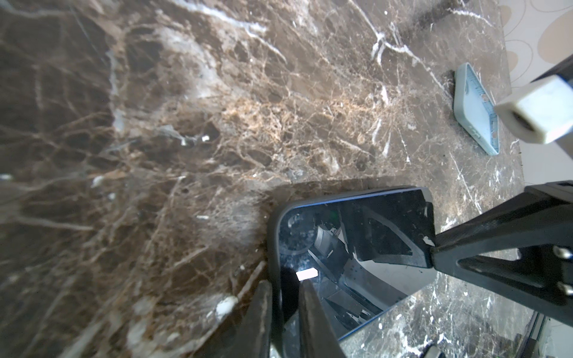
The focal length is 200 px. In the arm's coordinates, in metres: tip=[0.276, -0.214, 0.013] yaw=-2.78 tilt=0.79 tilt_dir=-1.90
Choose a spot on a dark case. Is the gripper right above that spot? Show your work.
Dark case: at (272, 236)
Going straight down, the gripper lands at: (282, 294)
Offset right in the image ≈ -0.005 m
Offset up in the image ≈ 0.026 m
Image right, in the arm's axes = (cos(yaw), sin(yaw)) = (cos(-2.78), sin(-2.78)) = (-0.935, -0.354)
Image up, in the arm's axes = (-sin(yaw), cos(yaw)) = (0.354, -0.935)
Move = offset right · image right + offset up · image up = -0.005 · (-0.935, -0.354) + 0.026 · (0.354, -0.935) = (0.014, -0.023) m
New position = tip + move = (0.276, -0.214) + (0.014, -0.023) = (0.290, -0.237) m
Distance to move = √(0.014² + (-0.023)²) = 0.027 m
Lined up (within 0.02 m)? 0.027 ≥ 0.02, so no
